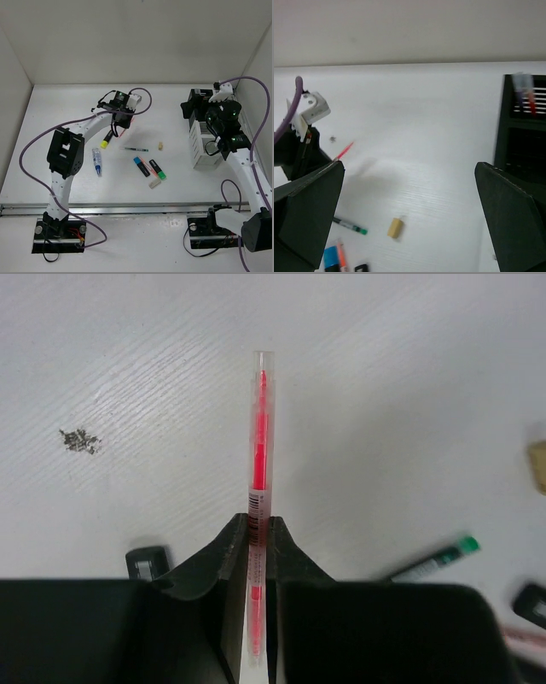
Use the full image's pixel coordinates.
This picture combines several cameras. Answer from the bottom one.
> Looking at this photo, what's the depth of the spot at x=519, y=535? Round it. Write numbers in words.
Twenty-one centimetres.
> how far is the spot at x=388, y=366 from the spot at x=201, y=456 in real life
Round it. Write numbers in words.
Twelve centimetres.
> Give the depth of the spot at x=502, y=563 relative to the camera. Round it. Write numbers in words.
Twenty-two centimetres.
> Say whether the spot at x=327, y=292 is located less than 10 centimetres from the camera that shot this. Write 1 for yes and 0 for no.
0
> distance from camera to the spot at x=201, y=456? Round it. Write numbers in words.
Nineteen centimetres.
